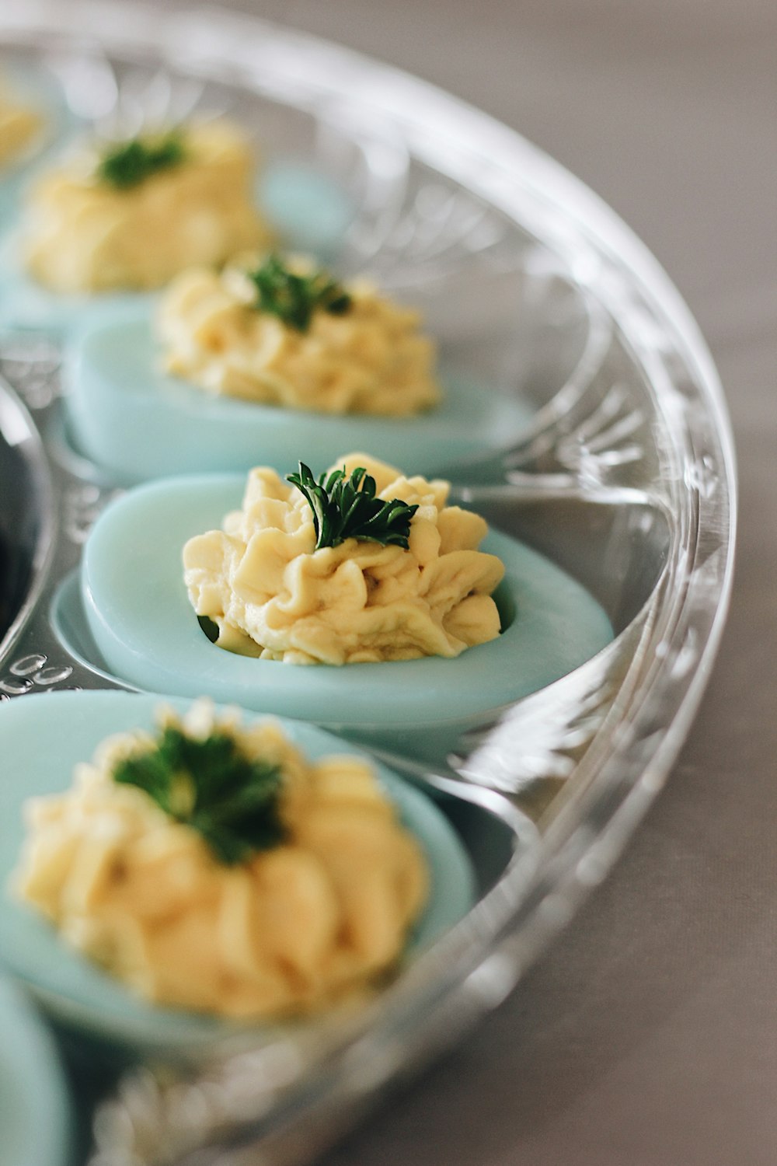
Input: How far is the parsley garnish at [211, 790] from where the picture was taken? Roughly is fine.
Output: roughly 17 centimeters
